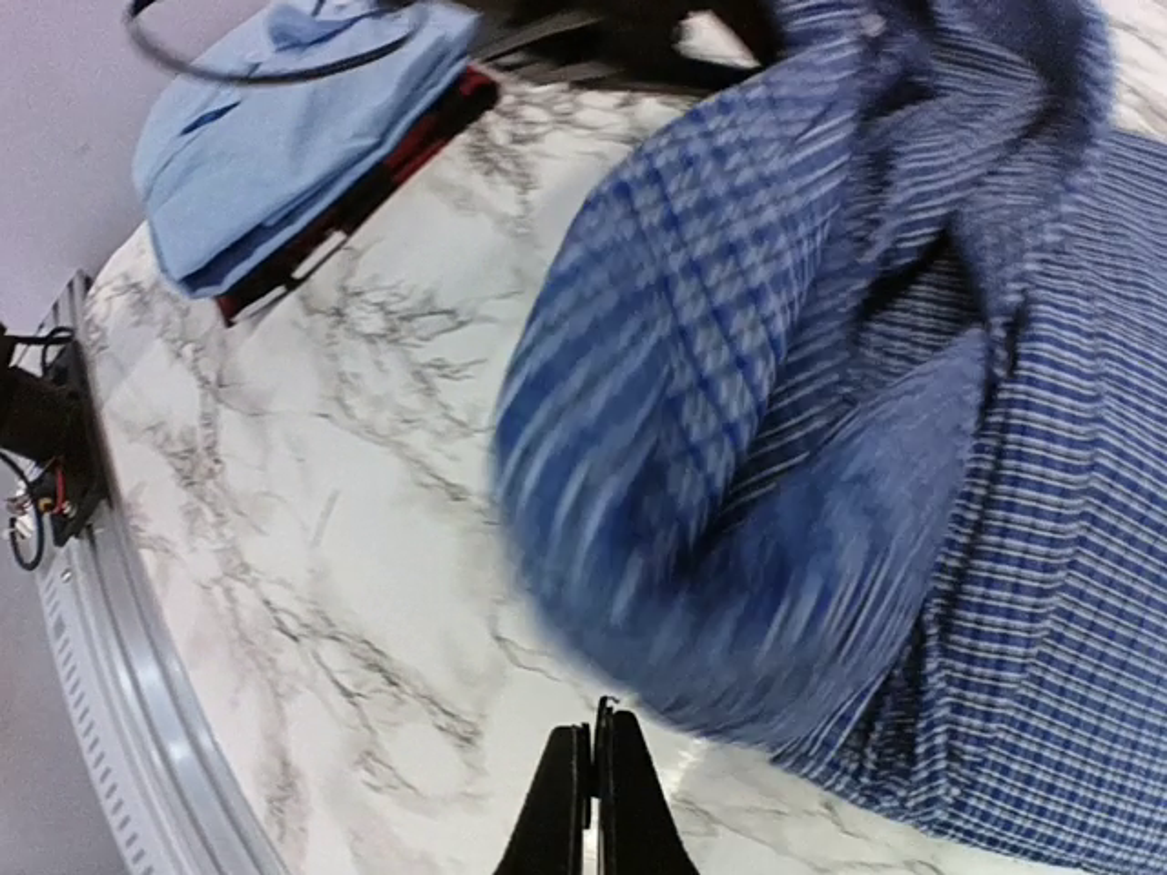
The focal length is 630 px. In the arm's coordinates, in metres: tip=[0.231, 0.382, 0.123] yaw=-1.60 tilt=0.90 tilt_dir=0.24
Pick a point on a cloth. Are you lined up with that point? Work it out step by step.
Cloth: at (848, 287)
Where the gripper would land if lowered straight down: (682, 715)
Offset right in the image ≈ 0.073 m
Offset up in the image ≈ 0.132 m
Image right, in the arm's axes = (cos(yaw), sin(yaw)) = (cos(-1.60), sin(-1.60)) = (-0.029, -1.000)
Image up, in the arm's axes = (-sin(yaw), cos(yaw)) = (1.000, -0.029)
Move = offset right × image right + offset up × image up = 0.073 × (-0.029, -1.000) + 0.132 × (1.000, -0.029) = (0.130, -0.077) m
Target = tip + move = (0.231, 0.382) + (0.130, -0.077) = (0.361, 0.305) m
Distance to move = √(0.130² + (-0.077)²) = 0.151 m
Lined up (within 0.02 m)? 0.151 ≥ 0.02, so no
